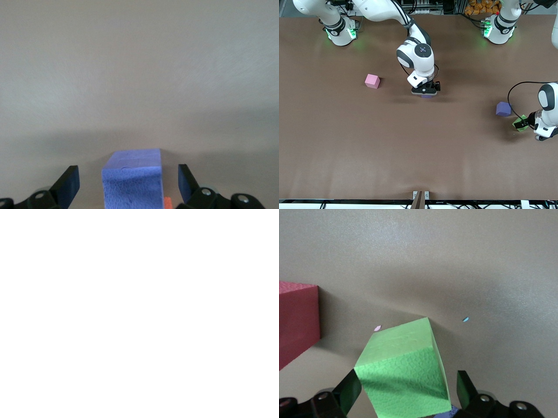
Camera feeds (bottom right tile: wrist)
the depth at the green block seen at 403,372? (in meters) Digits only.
0.120
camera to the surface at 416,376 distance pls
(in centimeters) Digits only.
12.0
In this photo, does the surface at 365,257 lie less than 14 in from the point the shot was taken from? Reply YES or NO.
YES.
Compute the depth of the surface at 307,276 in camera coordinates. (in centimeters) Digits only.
15.8
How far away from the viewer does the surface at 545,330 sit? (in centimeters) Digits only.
17.2
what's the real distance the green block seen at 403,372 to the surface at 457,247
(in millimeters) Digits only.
115
